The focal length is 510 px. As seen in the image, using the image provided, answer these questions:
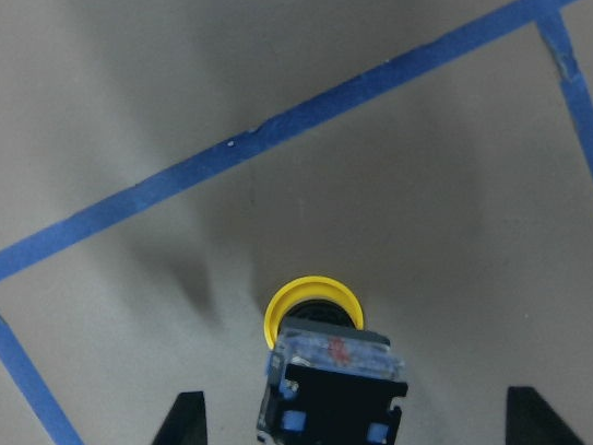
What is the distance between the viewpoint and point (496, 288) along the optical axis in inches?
8.08

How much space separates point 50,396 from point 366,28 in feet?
0.613

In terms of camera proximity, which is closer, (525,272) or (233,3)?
(233,3)

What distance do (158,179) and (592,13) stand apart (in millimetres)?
177

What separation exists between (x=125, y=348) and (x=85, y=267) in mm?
35

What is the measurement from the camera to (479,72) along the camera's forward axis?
19.0 cm

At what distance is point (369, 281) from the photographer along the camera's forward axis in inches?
7.95

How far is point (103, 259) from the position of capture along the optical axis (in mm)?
195

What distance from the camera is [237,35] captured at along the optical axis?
0.603 feet

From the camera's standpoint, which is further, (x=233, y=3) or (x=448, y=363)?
(x=448, y=363)

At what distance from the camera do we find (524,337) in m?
0.210

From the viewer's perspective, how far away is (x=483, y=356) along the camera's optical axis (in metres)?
0.210

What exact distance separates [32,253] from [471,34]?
0.184 meters

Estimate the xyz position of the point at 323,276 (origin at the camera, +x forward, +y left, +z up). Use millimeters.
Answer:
(200, -11, -21)

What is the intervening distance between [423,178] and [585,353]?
10.6 cm

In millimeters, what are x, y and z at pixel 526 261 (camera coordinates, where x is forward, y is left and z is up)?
(204, -94, -16)

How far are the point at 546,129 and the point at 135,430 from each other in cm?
20.3

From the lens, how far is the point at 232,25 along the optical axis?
183 mm

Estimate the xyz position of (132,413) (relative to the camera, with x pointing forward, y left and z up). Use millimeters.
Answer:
(206, 66, -77)

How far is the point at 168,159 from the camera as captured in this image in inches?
7.47
